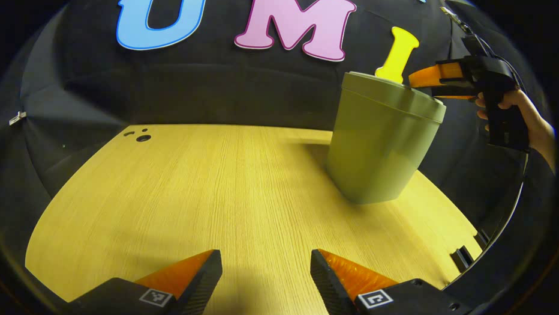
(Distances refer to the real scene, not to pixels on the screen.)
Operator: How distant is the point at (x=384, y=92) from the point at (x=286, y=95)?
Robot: 379 millimetres
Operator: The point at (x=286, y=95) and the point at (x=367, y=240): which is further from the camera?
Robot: the point at (x=286, y=95)
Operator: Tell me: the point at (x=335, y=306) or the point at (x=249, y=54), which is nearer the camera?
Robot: the point at (x=335, y=306)
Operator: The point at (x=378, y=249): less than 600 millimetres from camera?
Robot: yes
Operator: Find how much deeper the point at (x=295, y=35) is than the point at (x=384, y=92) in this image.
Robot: 192 millimetres
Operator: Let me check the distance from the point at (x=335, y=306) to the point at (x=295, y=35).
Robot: 624 millimetres
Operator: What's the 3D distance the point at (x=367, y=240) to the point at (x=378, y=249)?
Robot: 32 millimetres
